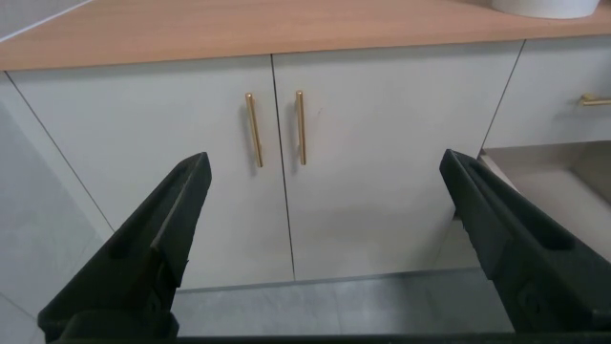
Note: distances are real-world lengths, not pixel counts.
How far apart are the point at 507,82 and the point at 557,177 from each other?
1.405 feet

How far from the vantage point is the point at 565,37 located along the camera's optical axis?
500 millimetres

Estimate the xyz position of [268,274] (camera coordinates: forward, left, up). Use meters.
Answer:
(0.869, 0.105, -0.272)

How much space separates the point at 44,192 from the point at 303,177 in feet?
1.572

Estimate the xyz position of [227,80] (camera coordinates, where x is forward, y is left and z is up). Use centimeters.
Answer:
(49.3, 12.4, 15.2)

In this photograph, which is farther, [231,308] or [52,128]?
[231,308]

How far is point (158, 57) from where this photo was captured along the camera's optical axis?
0.451m

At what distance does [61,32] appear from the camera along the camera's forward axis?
52.5cm

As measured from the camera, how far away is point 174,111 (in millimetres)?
519

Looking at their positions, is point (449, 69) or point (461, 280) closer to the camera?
point (449, 69)

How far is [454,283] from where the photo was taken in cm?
100.1

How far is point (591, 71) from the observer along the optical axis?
1.796ft

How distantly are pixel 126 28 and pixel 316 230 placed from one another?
56.2 cm

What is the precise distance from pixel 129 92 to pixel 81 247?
1.237 feet

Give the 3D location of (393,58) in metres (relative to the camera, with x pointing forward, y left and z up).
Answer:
(0.495, -0.139, 0.187)

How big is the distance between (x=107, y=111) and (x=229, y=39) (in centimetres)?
24.0

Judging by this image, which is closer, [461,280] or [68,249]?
[68,249]

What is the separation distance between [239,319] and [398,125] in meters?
0.727

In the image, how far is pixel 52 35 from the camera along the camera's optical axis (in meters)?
0.512

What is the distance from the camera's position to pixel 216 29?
1.650ft

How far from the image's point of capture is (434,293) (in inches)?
38.49
